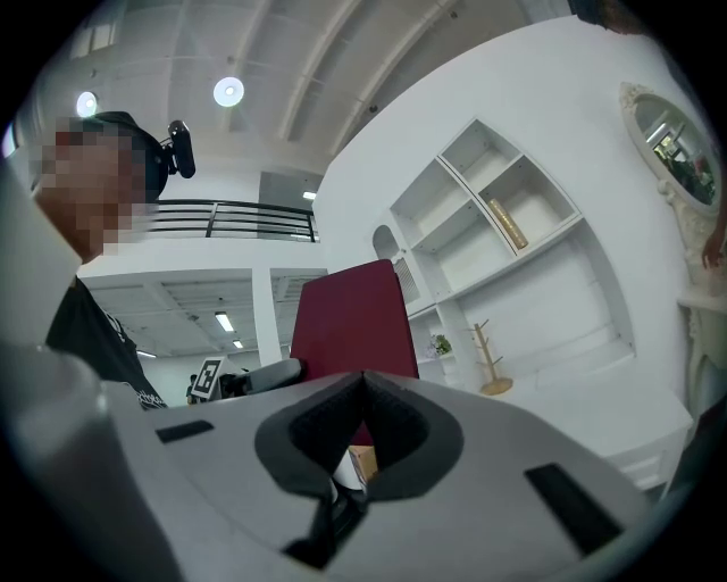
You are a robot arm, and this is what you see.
| the surface at 476,367 camera distance | 0.744 meters |
| the surface at 306,417 z distance from camera | 0.059 meters |
| estimated 3D distance, the surface at 326,281 to the surface at 306,417 | 0.217 meters |
